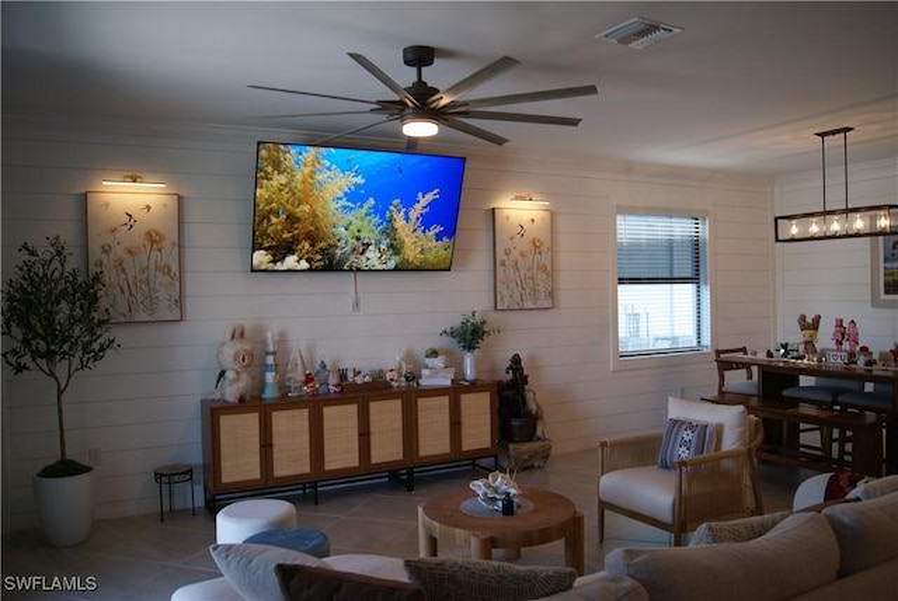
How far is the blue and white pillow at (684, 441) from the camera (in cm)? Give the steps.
Opposite edges: (661, 443), (717, 443)
Real span ~ 33.5 cm
Span in pixels = 717 - 661 = 56 px
Focal length ~ 680 px
Depth = focal length * real span / span in pixels = 680 * 33.5 / 56 = 406.8 cm
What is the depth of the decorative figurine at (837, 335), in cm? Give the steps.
Opposite edges: (842, 318), (836, 349)
Real span ~ 25.9 cm
Span in pixels = sqrt((842 - 836)**2 + (349 - 318)**2) = 32 px
Depth = focal length * real span / span in pixels = 680 * 25.9 / 32 = 550.4 cm
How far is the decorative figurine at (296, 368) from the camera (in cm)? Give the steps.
Opposite edges: (299, 347), (292, 394)
Real span ~ 35.8 cm
Span in pixels = sqrt((299 - 292)**2 + (394 - 347)**2) = 48 px
Depth = focal length * real span / span in pixels = 680 * 35.8 / 48 = 507.2 cm
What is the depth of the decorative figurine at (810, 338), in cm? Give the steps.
Opposite edges: (806, 315), (805, 357)
Real span ~ 35.0 cm
Span in pixels = sqrt((806 - 805)**2 + (357 - 315)**2) = 42 px
Depth = focal length * real span / span in pixels = 680 * 35.0 / 42 = 566.7 cm
